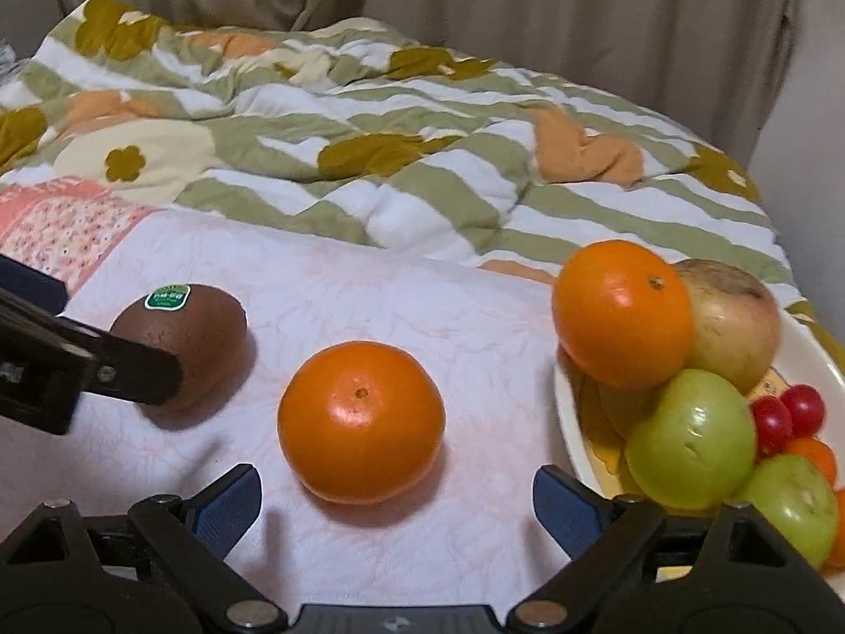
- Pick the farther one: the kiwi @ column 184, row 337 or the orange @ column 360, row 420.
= kiwi
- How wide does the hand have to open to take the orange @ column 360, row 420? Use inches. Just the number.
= 2.2
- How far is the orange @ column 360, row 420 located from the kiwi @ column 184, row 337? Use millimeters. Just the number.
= 82
